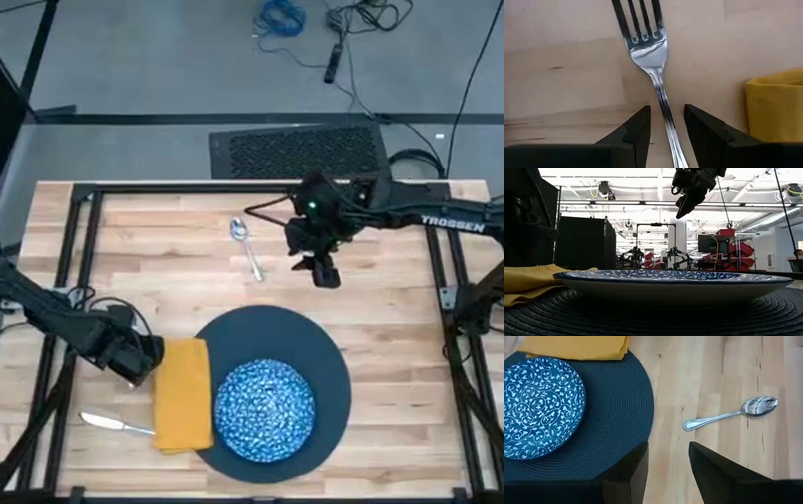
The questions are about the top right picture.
The vertical component of the thin polished fork seen at <646, 47>'s offset from the gripper axis, in the wrist image, is 4 cm up.
Horizontally, the thin polished fork seen at <646, 47> is offset from the gripper to the left.
The distance between the lens and the thin polished fork seen at <646, 47> is 11 cm.
